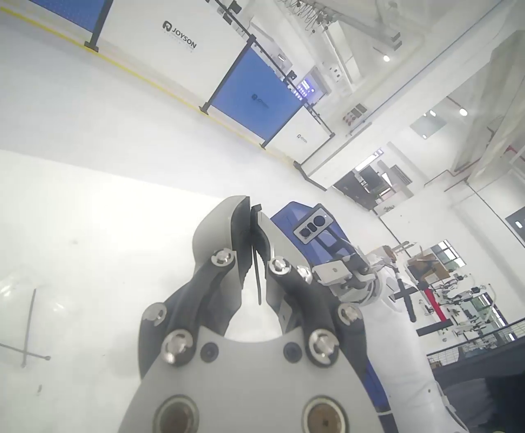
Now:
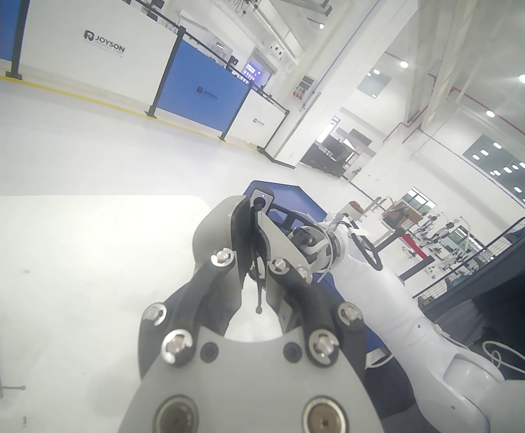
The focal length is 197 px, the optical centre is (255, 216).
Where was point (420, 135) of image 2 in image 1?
[465, 188]
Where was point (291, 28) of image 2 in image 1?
[354, 54]
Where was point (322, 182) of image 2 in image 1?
[350, 211]
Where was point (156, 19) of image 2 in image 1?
[230, 22]
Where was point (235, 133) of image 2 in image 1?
[276, 143]
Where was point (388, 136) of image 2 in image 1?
[430, 181]
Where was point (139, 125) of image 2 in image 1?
[192, 118]
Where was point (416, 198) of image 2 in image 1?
[445, 252]
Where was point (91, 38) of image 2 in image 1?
[168, 29]
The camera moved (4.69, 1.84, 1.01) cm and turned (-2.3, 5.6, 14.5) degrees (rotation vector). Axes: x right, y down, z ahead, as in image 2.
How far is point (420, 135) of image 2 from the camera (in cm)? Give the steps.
Same point in image 1: (465, 188)
Lens distortion: too large to triangulate
Depth ≈ 549.1 cm
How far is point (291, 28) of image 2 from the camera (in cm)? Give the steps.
Same point in image 1: (354, 54)
Lens distortion: too large to triangulate
Depth ≈ 410.4 cm
